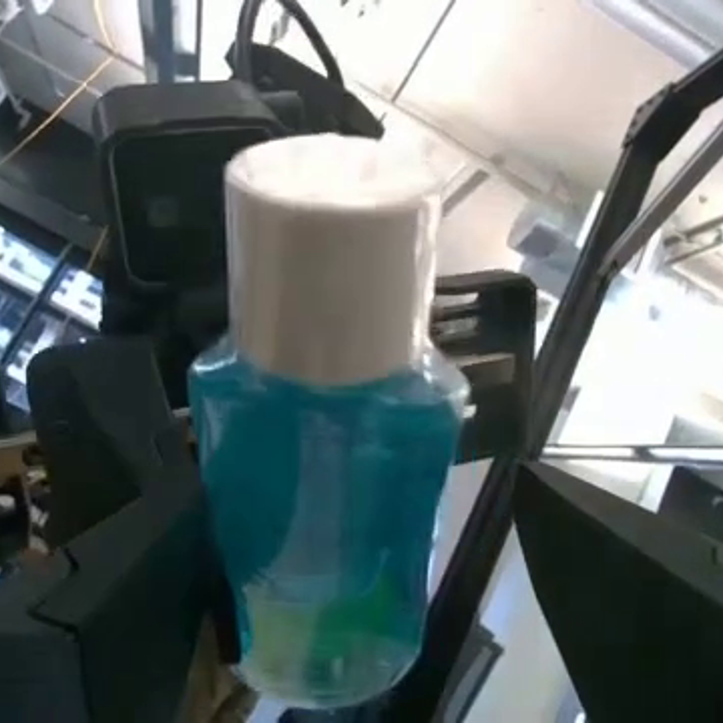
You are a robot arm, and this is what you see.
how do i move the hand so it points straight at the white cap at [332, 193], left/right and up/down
Move 0.8 centimeters to the left and 4.9 centimeters up to align with the white cap at [332, 193].

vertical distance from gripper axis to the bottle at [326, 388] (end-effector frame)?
You need 2.7 centimeters up.

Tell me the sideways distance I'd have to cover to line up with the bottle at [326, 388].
I'd say 0.9 centimeters to the left.

